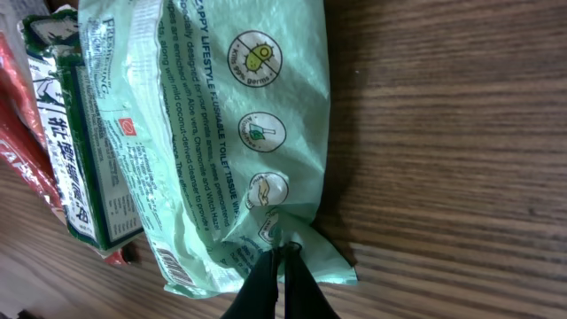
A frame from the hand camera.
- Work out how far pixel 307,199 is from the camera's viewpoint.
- about 0.091 meters
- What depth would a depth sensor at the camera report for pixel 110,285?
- about 0.219 meters
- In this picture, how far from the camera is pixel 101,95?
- about 0.086 meters
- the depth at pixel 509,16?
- about 0.061 meters
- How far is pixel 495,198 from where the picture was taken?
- about 0.074 meters
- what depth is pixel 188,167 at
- about 0.079 meters
